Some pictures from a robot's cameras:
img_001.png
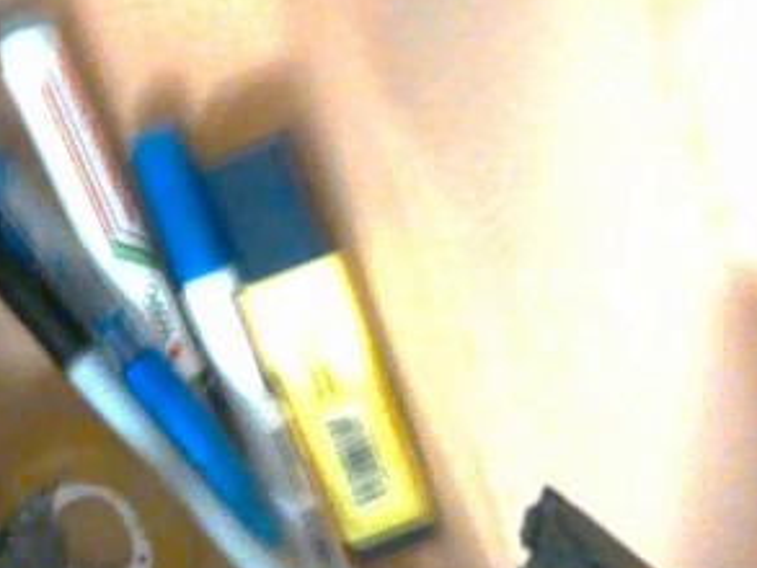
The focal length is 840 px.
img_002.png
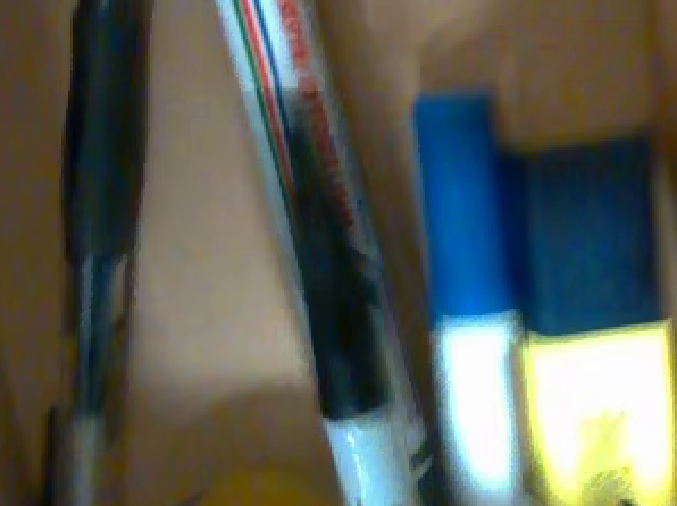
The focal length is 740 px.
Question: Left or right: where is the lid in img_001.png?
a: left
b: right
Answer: a

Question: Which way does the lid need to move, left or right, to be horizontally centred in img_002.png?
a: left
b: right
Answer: a

